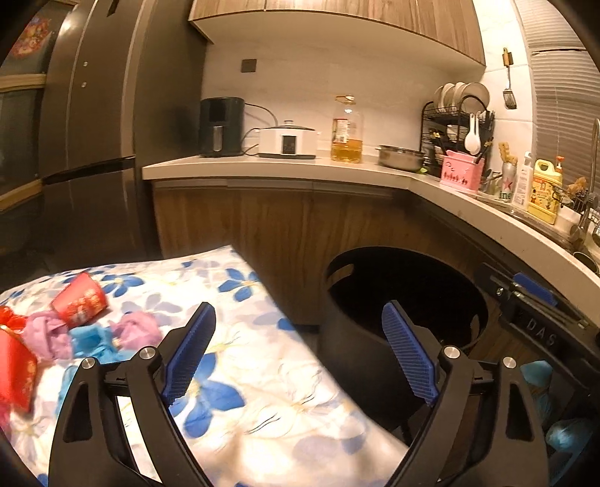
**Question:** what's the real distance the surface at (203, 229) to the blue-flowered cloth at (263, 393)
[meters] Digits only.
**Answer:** 0.735

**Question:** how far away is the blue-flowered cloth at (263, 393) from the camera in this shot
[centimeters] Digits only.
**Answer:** 19.4

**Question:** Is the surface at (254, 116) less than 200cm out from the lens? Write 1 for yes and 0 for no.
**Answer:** 1

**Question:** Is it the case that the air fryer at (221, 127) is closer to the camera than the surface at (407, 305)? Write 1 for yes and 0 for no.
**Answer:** 0

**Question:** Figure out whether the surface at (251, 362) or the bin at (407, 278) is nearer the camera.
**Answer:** surface at (251, 362)

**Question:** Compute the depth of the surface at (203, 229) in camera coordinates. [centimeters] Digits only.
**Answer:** 82.1

